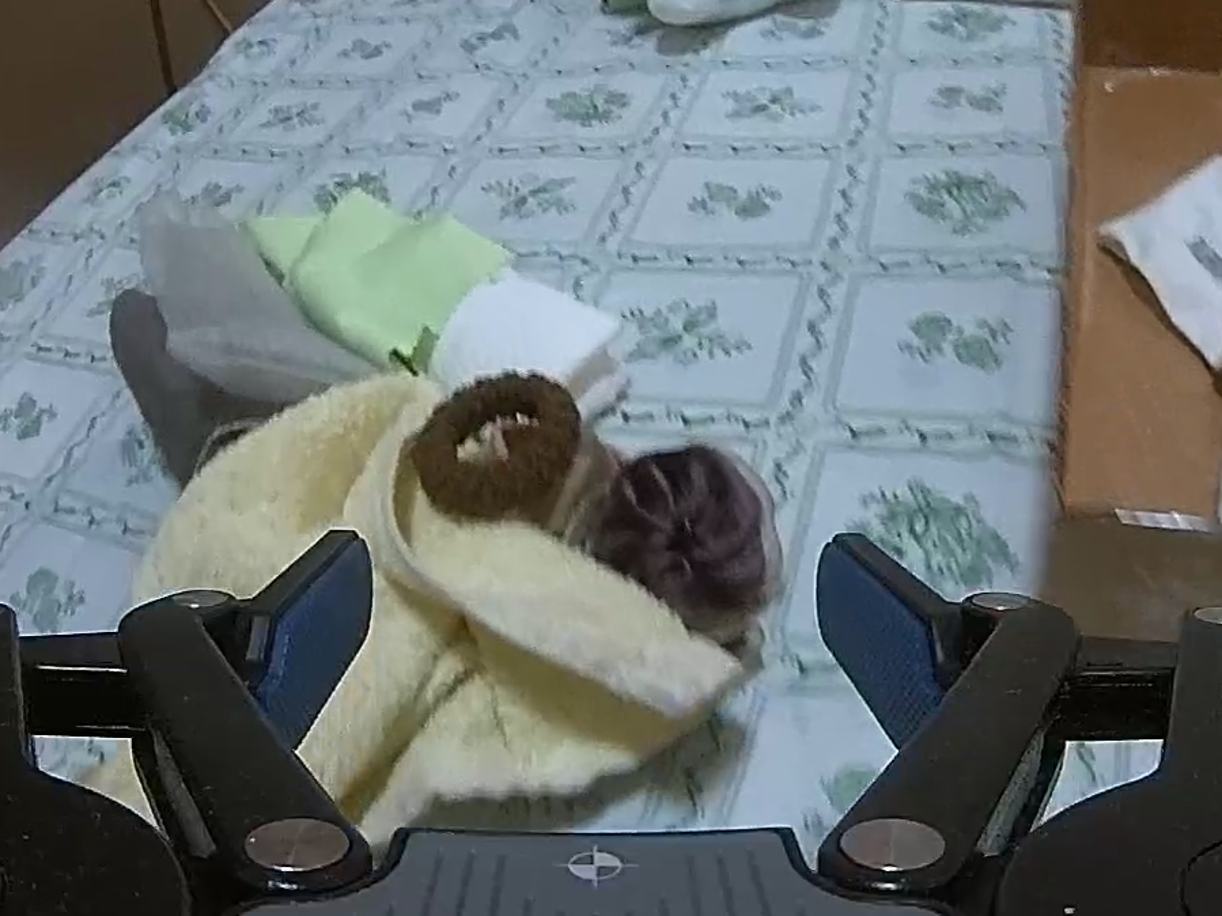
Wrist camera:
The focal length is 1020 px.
<question>Any idea how wide the brown hair scrunchie seen at (494,450) is?
[1] 0.094 m
[2] 0.047 m</question>
<answer>2</answer>
<question>From the camera, how far is the brown cardboard box seen at (1203,57)?
[1] 0.422 m
[2] 0.271 m
[3] 0.658 m</question>
<answer>1</answer>
<question>How far from the camera would you say the brown hair scrunchie seen at (494,450) is?
[1] 0.161 m
[2] 0.088 m
[3] 0.294 m</question>
<answer>3</answer>
